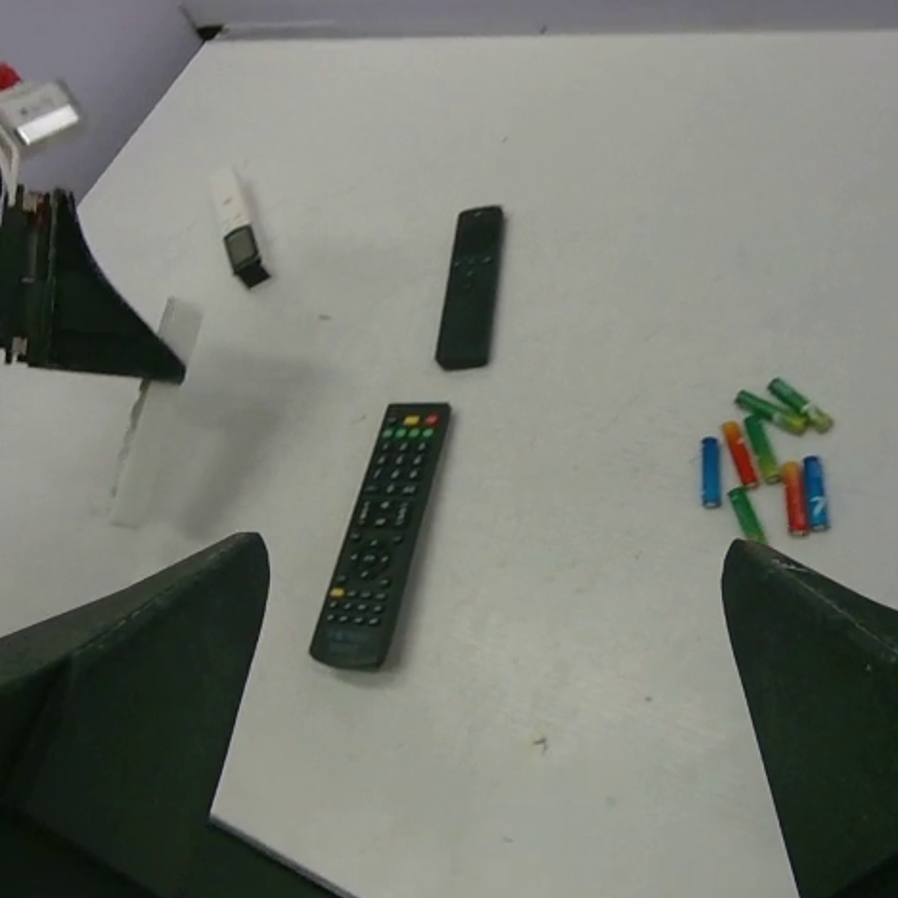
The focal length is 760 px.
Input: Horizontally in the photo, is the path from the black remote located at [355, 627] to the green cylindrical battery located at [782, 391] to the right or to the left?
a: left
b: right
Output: b
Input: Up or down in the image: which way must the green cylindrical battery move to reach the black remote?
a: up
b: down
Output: b
